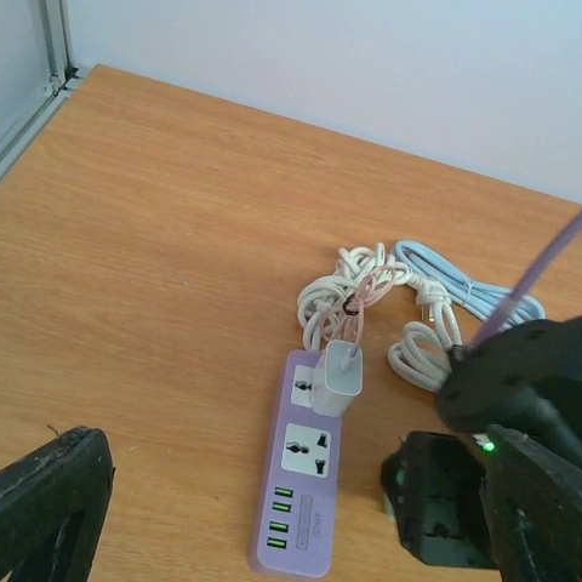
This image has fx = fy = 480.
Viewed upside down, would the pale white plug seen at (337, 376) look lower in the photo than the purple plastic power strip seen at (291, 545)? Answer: yes
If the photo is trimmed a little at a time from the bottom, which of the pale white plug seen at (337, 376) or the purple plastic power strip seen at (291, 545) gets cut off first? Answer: the purple plastic power strip
